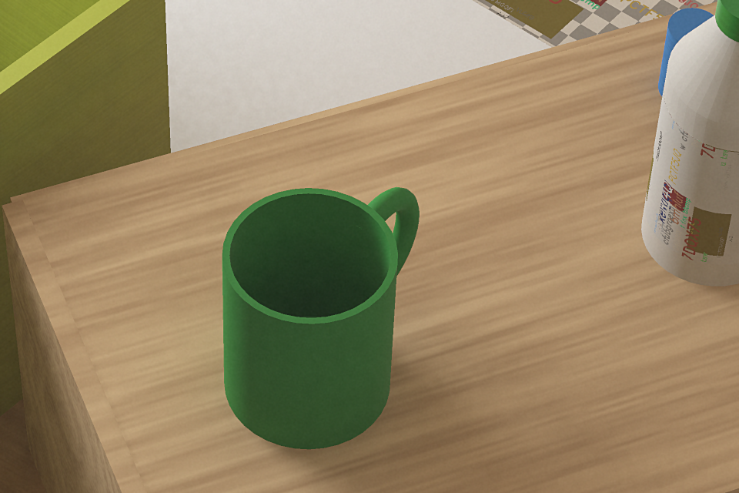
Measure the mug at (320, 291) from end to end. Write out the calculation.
True size ~ 10.9 cm
Edges: (320, 188), (322, 447)
Size in the image = sqrt((322 - 320)**2 + (447 - 188)**2) = 259 px
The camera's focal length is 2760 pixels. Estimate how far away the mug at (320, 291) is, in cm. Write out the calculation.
Depth = focal length * true size / size in the image = 2760 * 10.9 / 259 = 116.2 cm
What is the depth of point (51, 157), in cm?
128.2
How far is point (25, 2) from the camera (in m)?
1.358
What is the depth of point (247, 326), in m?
1.097
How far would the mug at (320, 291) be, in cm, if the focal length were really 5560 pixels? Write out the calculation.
Depth = focal length * true size / size in the image = 5560 * 10.9 / 259 = 234.0 cm
